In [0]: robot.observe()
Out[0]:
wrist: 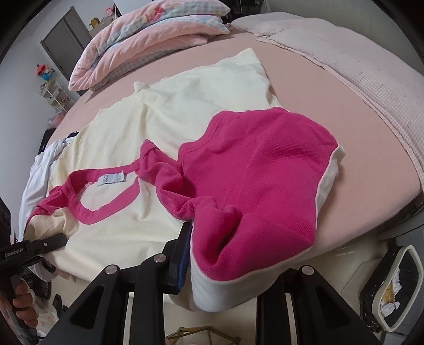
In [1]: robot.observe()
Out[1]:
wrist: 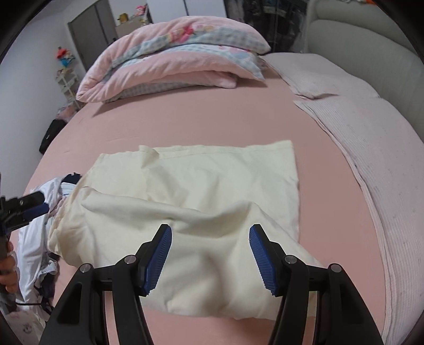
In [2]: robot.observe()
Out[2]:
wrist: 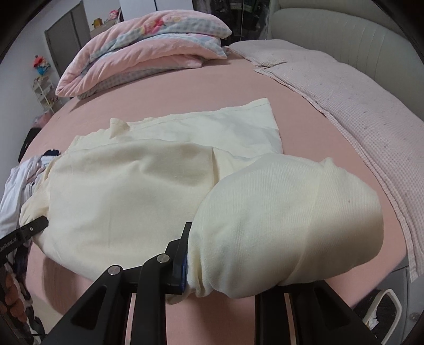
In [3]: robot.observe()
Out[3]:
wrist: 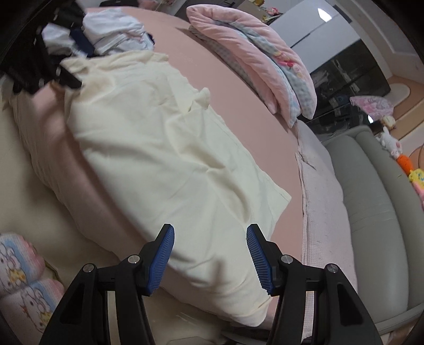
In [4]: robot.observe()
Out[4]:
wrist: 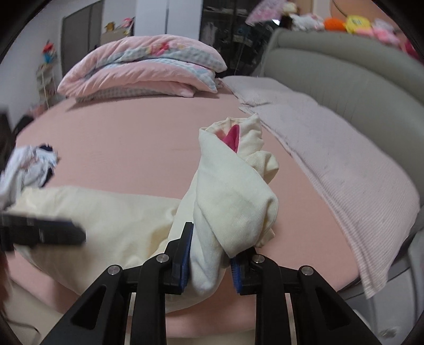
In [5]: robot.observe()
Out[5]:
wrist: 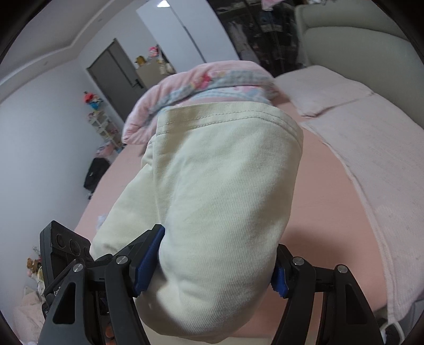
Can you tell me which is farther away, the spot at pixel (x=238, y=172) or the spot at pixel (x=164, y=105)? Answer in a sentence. In terms of distance to the camera, between the spot at pixel (x=238, y=172) and the spot at pixel (x=164, y=105) the larger belongs to the spot at pixel (x=164, y=105).
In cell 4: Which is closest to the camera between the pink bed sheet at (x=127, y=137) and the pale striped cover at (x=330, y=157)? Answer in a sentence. Between the pink bed sheet at (x=127, y=137) and the pale striped cover at (x=330, y=157), the one more in the foreground is the pale striped cover.
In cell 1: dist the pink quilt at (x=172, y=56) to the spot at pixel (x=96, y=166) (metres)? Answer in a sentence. In the real scene, the pink quilt at (x=172, y=56) and the spot at pixel (x=96, y=166) are separated by 0.488m, point to point.
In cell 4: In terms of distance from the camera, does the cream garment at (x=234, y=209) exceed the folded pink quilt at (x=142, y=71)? No
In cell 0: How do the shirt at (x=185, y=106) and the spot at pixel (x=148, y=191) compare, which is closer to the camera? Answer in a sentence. Between the spot at pixel (x=148, y=191) and the shirt at (x=185, y=106), the nearer to the camera turns out to be the spot at pixel (x=148, y=191).
